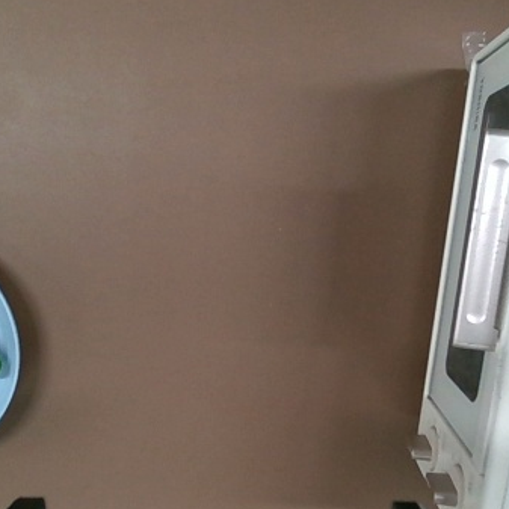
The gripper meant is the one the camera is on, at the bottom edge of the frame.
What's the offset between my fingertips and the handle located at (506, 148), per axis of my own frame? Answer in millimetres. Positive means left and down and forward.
-150, -118, 203
